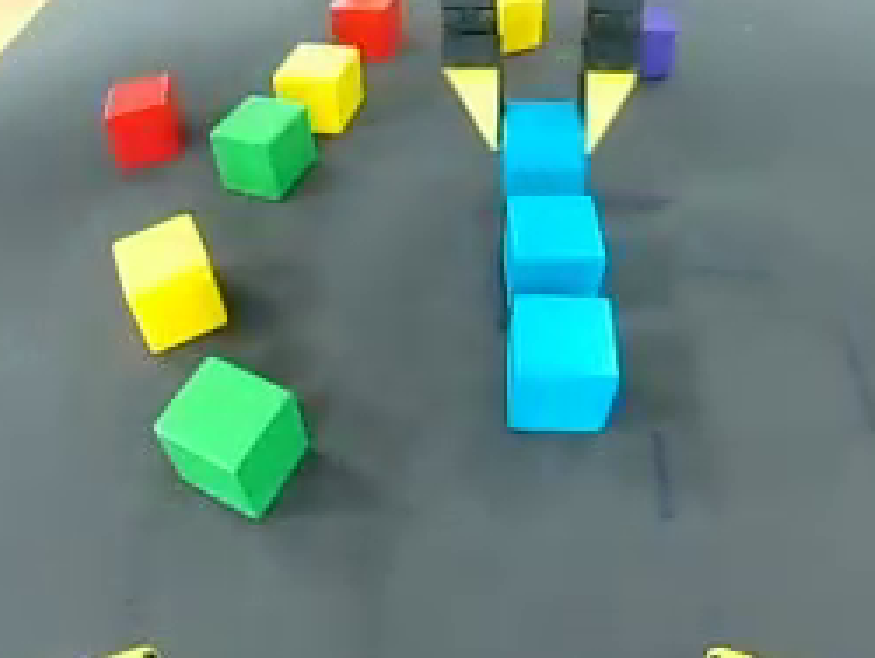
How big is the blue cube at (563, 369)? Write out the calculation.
Actual span ≈ 4.0 cm
Endpoints: (563, 299), (563, 432)
Apparent span = 432 − 299 = 133 px
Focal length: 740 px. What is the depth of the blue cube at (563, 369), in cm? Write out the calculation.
Distance from the camera = focal length × actual span / apparent span = 740 × 4.0 / 133 = 22.3 cm
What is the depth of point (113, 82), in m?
0.357
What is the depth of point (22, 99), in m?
0.355
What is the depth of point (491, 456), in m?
0.224
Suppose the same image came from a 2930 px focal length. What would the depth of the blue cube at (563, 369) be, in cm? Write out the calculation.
Distance from the camera = focal length × actual span / apparent span = 2930 × 4.0 / 133 = 88.1 cm
